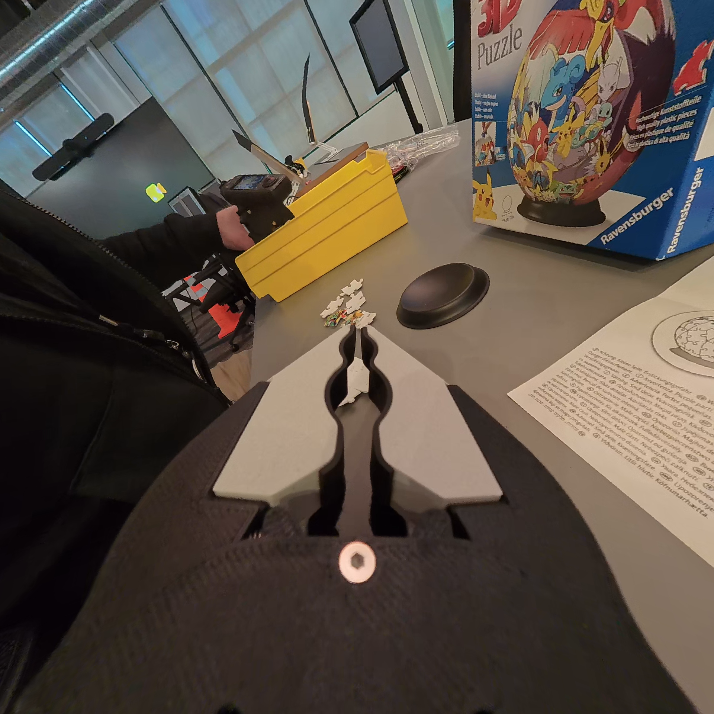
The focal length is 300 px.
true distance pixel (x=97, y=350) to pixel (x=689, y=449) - 0.348 m
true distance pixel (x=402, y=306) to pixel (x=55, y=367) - 0.269 m
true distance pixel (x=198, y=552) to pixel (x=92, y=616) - 0.015 m
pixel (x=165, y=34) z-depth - 3.488 m
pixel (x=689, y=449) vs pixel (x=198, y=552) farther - pixel (x=689, y=449)
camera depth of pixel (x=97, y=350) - 0.225 m
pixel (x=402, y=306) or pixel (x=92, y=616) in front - pixel (x=92, y=616)
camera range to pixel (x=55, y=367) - 0.200 m
